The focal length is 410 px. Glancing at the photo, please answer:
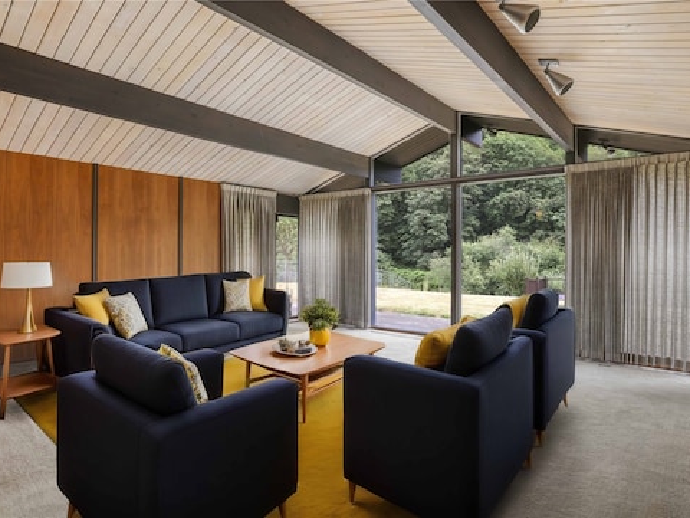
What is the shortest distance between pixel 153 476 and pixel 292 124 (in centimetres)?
420

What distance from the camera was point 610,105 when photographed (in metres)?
3.60

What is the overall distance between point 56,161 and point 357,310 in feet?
14.1

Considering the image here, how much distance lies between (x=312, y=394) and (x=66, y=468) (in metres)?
1.70

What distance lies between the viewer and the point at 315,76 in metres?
4.15

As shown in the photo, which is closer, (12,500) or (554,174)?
(12,500)

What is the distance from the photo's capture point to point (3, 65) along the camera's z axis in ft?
9.49

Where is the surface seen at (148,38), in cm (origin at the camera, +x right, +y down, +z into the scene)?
(-150, -169, 316)

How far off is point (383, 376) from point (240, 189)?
5.09 metres

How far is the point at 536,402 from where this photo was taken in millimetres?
2494

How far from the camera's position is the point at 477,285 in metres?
7.10

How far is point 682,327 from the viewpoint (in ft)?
13.2

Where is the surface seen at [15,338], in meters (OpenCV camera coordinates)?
(-2.54, 0.62, 3.20)

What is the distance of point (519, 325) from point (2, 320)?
4961mm

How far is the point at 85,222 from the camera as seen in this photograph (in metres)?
4.82

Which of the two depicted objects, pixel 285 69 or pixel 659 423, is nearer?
pixel 659 423

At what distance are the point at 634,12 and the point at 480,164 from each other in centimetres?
360

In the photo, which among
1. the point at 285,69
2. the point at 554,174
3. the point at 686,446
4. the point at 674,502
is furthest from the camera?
the point at 554,174

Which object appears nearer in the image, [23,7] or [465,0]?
[465,0]

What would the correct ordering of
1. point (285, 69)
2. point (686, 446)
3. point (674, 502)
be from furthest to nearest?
1. point (285, 69)
2. point (686, 446)
3. point (674, 502)

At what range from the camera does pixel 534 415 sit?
2.47 m

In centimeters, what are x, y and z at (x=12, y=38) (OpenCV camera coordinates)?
(-231, -153, 288)

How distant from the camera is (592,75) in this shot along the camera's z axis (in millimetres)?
2958
